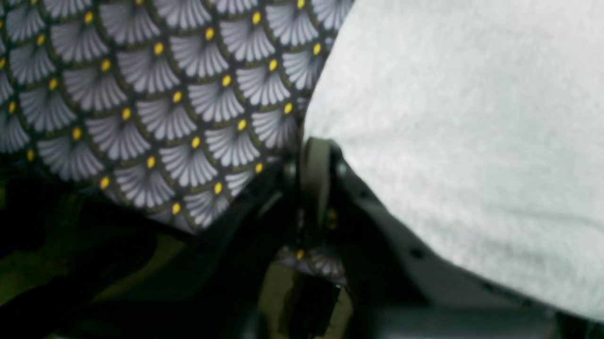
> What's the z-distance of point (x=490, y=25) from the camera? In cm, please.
15.2cm from the camera.
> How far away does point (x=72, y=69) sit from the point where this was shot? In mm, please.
Depth: 134mm.
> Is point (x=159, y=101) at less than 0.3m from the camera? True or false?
True.
